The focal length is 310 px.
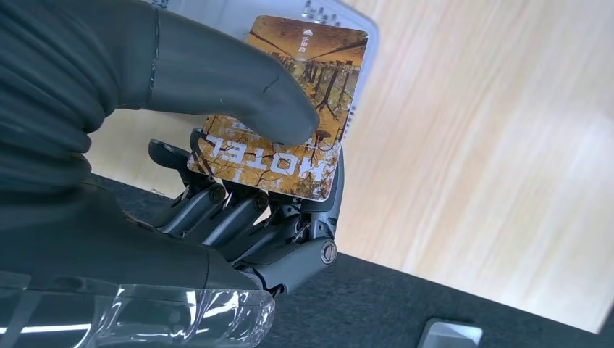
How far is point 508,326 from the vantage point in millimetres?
1448

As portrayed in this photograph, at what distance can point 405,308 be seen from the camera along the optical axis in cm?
123.1

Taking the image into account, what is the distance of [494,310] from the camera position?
1.396m

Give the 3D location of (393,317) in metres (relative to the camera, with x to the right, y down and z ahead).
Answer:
(0.344, 0.545, 1.218)

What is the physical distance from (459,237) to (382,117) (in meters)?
0.129

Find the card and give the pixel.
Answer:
[334, 96]

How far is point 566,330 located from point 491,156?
6.366 feet

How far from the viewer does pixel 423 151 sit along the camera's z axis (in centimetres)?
24.0

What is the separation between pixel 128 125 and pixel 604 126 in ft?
1.312

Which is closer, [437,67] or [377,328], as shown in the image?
[437,67]

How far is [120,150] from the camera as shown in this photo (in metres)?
0.183

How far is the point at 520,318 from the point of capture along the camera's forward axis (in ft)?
4.791

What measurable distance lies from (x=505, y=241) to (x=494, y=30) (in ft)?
0.594

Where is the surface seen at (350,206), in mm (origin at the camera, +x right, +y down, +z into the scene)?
(33, 21, 231)

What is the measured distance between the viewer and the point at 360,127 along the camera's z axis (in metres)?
0.221

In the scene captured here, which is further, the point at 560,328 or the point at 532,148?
the point at 560,328

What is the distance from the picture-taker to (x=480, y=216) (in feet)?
0.880

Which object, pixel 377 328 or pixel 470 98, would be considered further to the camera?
pixel 377 328
